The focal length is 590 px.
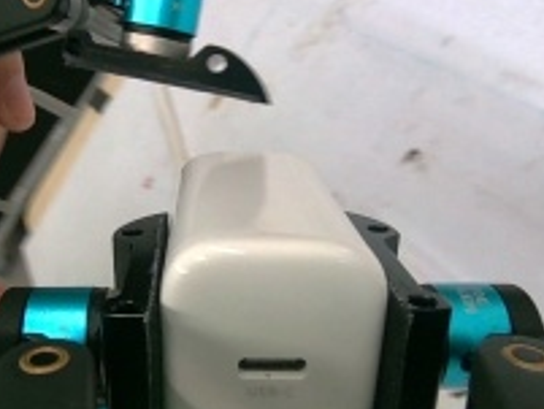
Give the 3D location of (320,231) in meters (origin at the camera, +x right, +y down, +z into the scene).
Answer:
(0.006, 0.004, 0.081)

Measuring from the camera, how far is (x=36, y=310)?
8.0cm

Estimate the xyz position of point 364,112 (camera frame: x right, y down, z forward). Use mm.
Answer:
(45, -46, 307)

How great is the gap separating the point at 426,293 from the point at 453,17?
241 millimetres

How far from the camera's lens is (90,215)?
460 millimetres

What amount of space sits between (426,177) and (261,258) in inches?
8.05

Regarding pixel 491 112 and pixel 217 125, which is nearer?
pixel 491 112

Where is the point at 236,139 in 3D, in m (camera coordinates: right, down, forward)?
(-0.023, -0.040, 0.368)

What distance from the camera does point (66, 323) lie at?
0.258ft

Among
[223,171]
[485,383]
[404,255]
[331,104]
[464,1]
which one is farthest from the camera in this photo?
[331,104]

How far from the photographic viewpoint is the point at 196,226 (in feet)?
0.269

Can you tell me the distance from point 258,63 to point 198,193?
30.4 cm

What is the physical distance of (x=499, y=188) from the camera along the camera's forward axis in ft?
0.802

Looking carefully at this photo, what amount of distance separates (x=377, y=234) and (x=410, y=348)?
3.3 centimetres

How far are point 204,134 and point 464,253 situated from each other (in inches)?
8.01

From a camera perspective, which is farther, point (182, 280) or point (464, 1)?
point (464, 1)

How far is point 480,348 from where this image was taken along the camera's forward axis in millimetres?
75

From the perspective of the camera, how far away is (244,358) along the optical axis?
80 mm

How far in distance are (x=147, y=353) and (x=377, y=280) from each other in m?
0.032

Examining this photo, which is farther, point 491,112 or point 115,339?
point 491,112

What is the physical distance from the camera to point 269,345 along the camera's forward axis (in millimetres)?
79

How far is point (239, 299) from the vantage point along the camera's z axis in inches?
3.02

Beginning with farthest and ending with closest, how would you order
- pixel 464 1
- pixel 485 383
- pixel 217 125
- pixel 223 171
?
1. pixel 217 125
2. pixel 464 1
3. pixel 223 171
4. pixel 485 383
